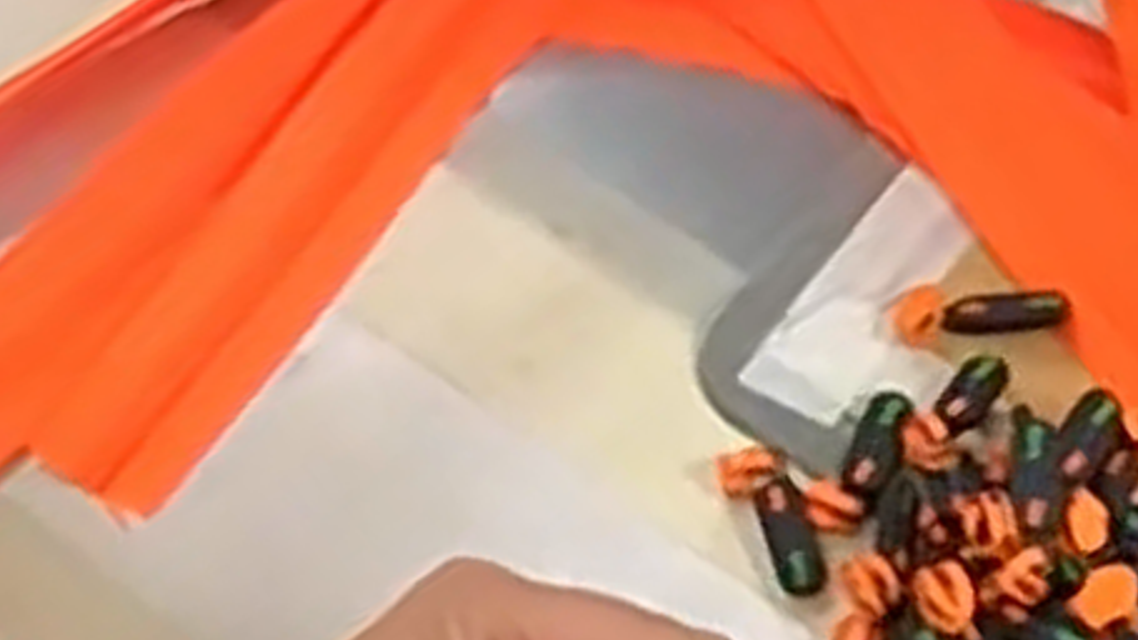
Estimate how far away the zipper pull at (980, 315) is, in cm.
44.1
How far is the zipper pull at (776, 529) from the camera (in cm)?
42.1
